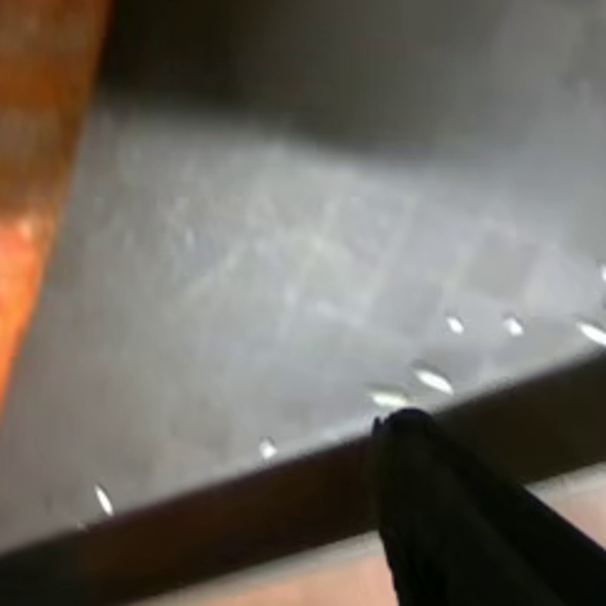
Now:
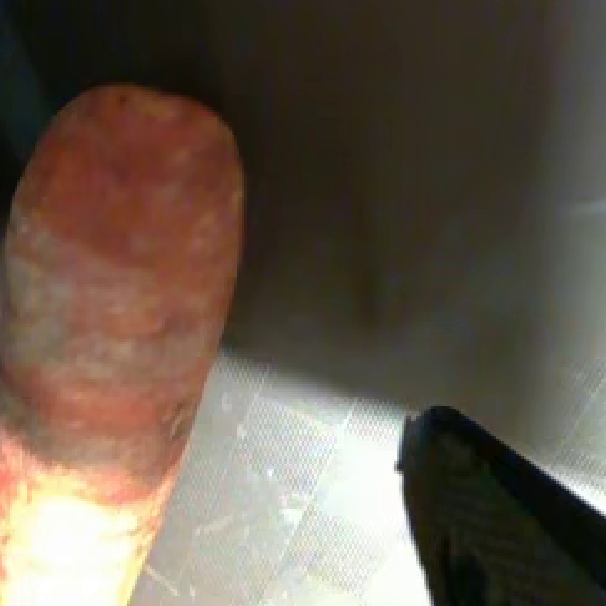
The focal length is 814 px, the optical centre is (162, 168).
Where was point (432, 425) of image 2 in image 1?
on the gripper
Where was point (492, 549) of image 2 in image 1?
on the gripper
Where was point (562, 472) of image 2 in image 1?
[370, 148]
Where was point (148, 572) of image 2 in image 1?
[48, 300]
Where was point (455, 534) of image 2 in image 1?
on the gripper
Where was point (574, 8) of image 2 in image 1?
out of view
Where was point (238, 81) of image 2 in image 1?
out of view
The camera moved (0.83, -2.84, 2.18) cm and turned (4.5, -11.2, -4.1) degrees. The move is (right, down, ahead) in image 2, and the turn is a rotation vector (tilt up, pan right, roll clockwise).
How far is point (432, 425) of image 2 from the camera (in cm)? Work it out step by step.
Same point in image 1: it moves with the camera, so can't triangulate
Depth by eye ~ 8.8 cm
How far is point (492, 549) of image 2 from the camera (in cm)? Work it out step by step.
Same point in image 1: it moves with the camera, so can't triangulate
Depth by eye ~ 6.8 cm
